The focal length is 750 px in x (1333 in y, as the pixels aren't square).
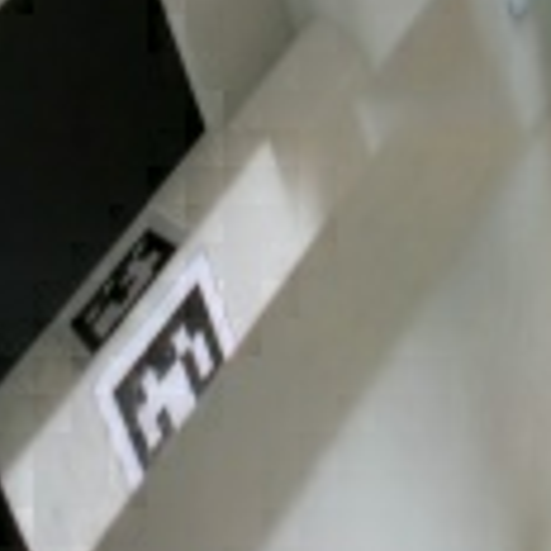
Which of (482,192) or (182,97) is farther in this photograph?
(182,97)

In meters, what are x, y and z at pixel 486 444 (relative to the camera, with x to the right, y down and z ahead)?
(0.025, 0.011, 0.091)

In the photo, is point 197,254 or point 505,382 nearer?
point 505,382

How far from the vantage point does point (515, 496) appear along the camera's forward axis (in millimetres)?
92

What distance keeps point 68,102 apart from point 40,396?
62 millimetres

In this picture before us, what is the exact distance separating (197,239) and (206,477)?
5.8 centimetres

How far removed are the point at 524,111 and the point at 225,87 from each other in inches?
3.80

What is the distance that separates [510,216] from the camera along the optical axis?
90 millimetres

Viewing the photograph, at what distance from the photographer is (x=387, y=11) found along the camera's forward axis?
0.487 feet

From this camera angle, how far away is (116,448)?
0.14 m

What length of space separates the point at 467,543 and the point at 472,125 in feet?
0.10

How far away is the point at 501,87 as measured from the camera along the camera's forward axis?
0.304ft

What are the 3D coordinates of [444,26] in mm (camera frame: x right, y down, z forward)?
(23, -19, 102)

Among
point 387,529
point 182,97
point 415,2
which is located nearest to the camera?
point 387,529

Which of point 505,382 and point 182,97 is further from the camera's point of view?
point 182,97

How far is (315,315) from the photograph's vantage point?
3.74 inches

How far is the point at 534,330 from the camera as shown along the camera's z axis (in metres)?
0.09

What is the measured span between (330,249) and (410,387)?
0.02 meters

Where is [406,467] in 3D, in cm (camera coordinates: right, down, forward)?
(1.5, 1.3, 8.8)

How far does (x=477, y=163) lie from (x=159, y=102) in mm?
113

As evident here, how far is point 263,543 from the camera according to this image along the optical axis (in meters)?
0.08

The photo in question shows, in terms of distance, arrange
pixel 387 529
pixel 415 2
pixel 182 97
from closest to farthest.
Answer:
1. pixel 387 529
2. pixel 415 2
3. pixel 182 97

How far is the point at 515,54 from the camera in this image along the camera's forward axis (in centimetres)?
9.0
